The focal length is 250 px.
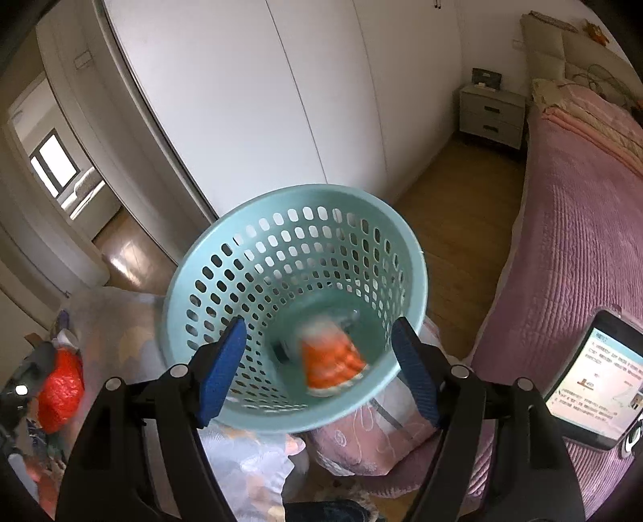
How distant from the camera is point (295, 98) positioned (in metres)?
0.56

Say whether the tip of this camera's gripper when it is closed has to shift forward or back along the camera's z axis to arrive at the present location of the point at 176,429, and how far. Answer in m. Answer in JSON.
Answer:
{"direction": "back", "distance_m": 0.083}

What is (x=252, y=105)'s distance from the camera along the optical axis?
1.565 ft

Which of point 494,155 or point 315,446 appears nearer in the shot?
point 315,446

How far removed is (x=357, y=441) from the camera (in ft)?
1.04

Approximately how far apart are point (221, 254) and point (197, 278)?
4.6cm

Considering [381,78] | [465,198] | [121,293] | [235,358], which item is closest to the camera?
[235,358]

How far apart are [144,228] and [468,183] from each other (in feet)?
5.67

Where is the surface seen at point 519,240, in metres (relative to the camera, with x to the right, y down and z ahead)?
(0.556, -0.057, 0.528)

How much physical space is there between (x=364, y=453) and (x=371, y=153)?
3.184ft

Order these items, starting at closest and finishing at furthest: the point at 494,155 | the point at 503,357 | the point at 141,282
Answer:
the point at 503,357
the point at 494,155
the point at 141,282

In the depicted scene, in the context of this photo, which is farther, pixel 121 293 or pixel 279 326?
pixel 279 326

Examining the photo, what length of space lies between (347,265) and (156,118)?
44.8 cm

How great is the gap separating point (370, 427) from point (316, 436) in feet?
0.30

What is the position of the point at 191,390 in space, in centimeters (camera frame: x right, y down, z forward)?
(-4.2, 4.2, 6.5)

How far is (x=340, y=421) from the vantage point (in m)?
0.34

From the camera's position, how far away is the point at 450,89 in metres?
1.23

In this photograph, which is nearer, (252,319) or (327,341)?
(327,341)

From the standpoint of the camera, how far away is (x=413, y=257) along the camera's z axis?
0.20 meters

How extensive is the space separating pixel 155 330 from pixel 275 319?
199 mm

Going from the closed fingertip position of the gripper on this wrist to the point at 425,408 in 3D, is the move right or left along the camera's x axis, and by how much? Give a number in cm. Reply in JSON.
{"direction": "right", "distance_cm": 3.6}

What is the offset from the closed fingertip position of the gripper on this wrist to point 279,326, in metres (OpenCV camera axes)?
(-0.069, 0.068, 0.255)

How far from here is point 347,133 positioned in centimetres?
76.6

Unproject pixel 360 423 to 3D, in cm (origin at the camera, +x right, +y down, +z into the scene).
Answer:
(6.4, 26.3, 33.5)

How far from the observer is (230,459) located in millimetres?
172

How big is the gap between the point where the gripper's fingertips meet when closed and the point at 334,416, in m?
0.07

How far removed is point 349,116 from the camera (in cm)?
73.5
